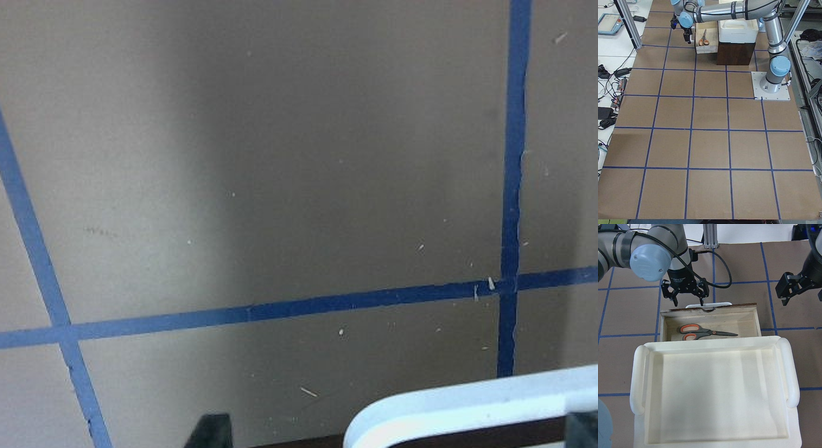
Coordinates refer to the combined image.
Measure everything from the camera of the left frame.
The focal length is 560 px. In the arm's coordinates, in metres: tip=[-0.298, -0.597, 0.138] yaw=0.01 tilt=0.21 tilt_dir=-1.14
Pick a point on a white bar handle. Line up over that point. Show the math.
White bar handle: at (539, 396)
Spot straight below the gripper: (398, 417)
Error right in the image ≈ 0.039 m
Error up in the image ≈ 0.007 m
Image right, in the arm's axes = (cos(yaw), sin(yaw)) = (cos(0.01), sin(0.01)) = (1.000, 0.010)
Image up, in the arm's axes = (-sin(yaw), cos(yaw)) = (-0.010, 1.000)
Move = error right × image right + error up × image up = 0.039 × (1.000, 0.010) + 0.007 × (-0.010, 1.000) = (0.039, 0.007) m
Goal = tip + move = (-0.298, -0.597) + (0.039, 0.007) = (-0.259, -0.590) m
Distance to move = √(0.039² + 0.007²) = 0.040 m
Lined up to begin with (within 0.02 m)? 0.040 ≥ 0.02, so no
